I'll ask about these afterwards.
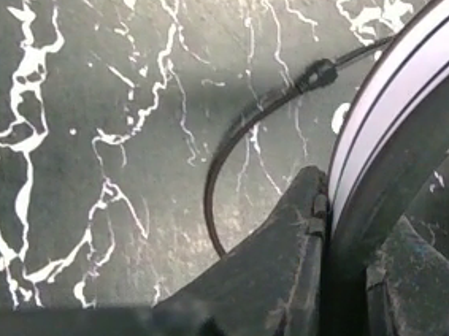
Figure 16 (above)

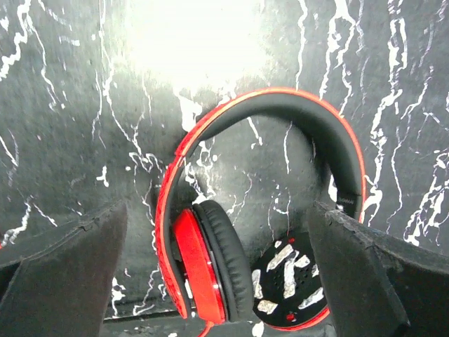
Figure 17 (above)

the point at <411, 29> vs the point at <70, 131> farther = The point at <411, 29>.
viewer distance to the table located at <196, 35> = 24 cm.
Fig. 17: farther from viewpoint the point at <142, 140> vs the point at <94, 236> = The point at <142, 140>.
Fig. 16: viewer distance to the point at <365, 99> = 11 cm.
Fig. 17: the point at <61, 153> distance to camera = 23 cm.
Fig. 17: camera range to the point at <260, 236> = 29 cm.
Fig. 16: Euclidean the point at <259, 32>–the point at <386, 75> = 32 cm.
